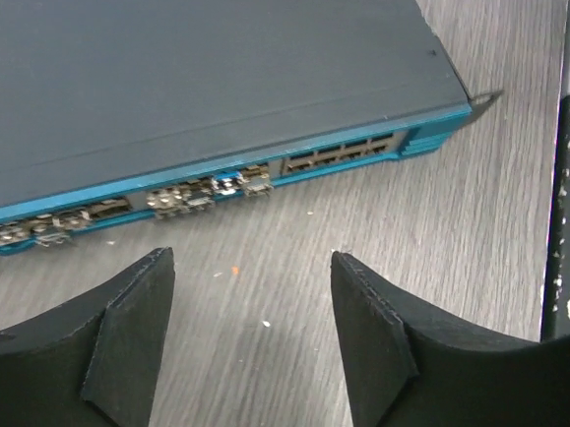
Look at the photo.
From this vantage point, how far off is point (567, 148)? Answer in cm. No need to be exact.

25 centimetres.

Compared with point (521, 297), is point (364, 320) farther from the camera? Reply YES or NO.

NO

Which sits closer to the camera, point (126, 310) or point (346, 122), in this frame?

Going with point (126, 310).

How far back from the lens is point (184, 95)? Answer in cm. No need to be exact.

That's 19 centimetres.

I want to know how far point (127, 253) is from the camera. Answer in cm. No need to be exact.

It's roughly 21 centimetres from the lens.

I'd like to know the distance between point (127, 253) and point (567, 148). Answer in cm. No need to be exact.

~25 centimetres

